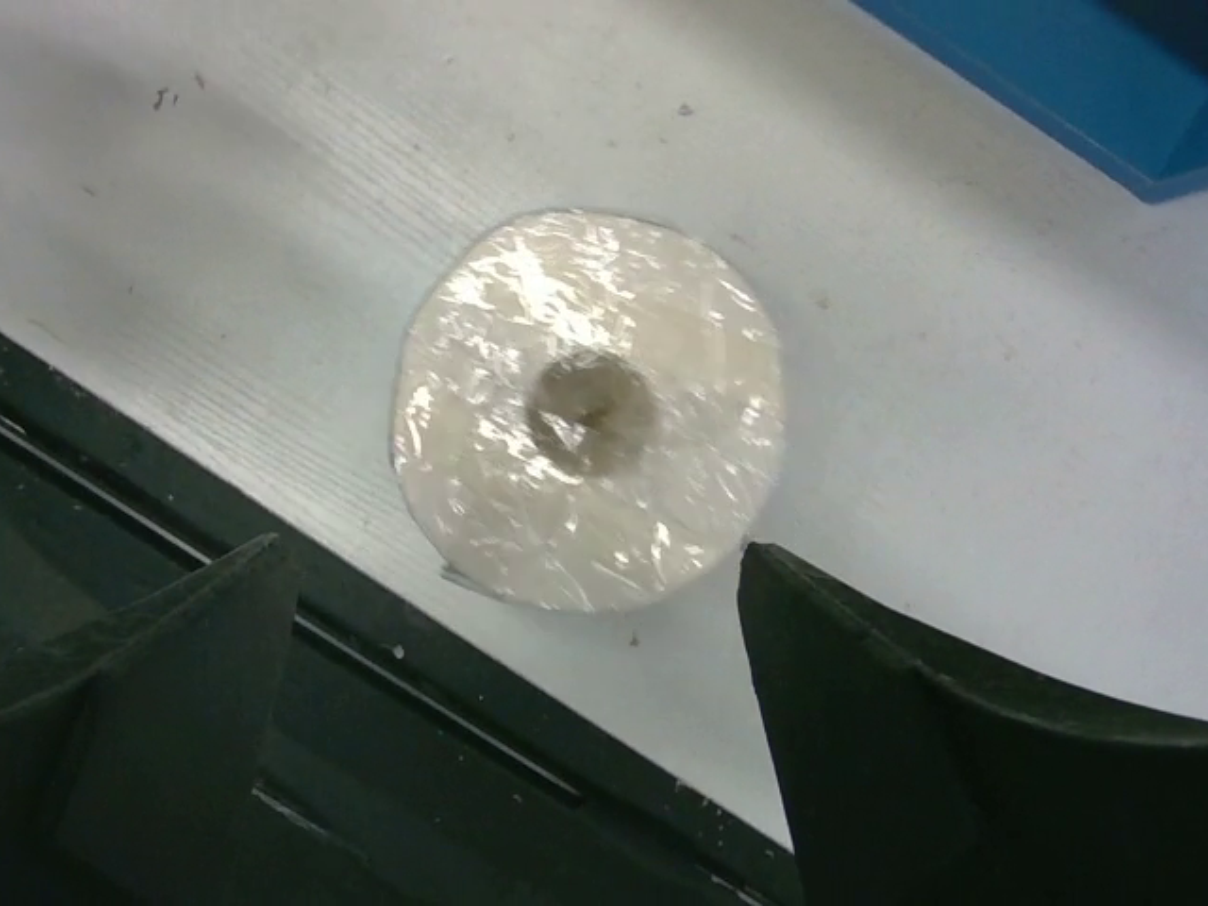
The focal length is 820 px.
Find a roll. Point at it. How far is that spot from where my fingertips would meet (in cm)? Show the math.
Where the fingertips would meet: pixel (515, 552), depth ≈ 14.9 cm
Roll: pixel (589, 397), depth ≈ 22.2 cm
Forward = object depth − fingertip depth = 22.2 − 14.9 = 7.3 cm
Right of the fingertips ≈ 1.9 cm
Down from the fingertips ≈ -3.3 cm
Straight-line distance = √(forward² + right² + down²) = √(7.3² + 1.9² + (-3.3)²) = 8.2 cm
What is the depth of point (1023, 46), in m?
0.318
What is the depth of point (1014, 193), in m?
0.331
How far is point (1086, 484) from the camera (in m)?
0.341
